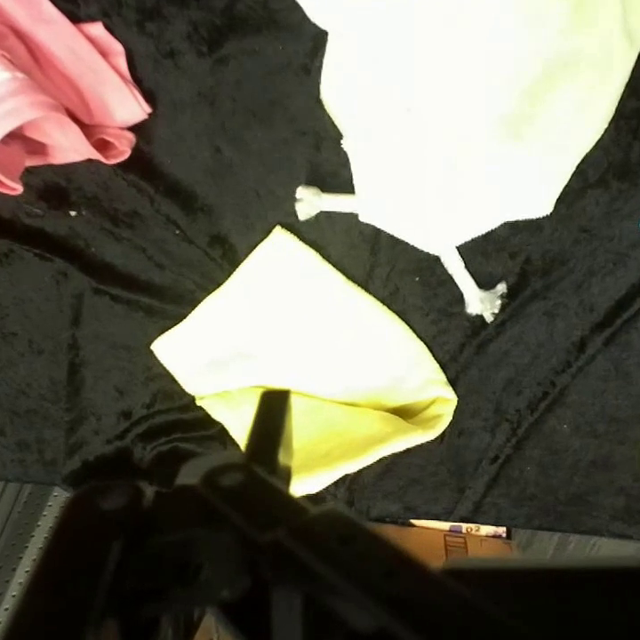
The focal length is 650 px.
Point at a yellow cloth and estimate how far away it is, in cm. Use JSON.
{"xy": [290, 330], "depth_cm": 49.5}
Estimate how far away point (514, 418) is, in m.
0.543
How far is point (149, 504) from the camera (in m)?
0.111
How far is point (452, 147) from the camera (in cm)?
35.1
